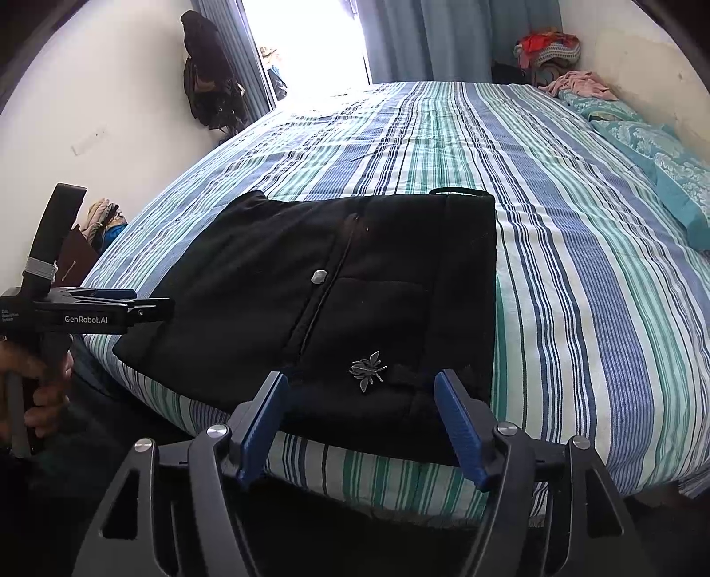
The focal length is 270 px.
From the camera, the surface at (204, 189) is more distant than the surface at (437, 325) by 40.0 cm.
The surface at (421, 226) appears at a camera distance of 17.9 cm.
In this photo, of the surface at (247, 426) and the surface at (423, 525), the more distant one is the surface at (423, 525).
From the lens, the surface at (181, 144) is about 174.6 cm away.
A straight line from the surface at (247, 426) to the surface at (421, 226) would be 16.0 cm long.
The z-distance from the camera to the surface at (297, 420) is 13.0 cm.
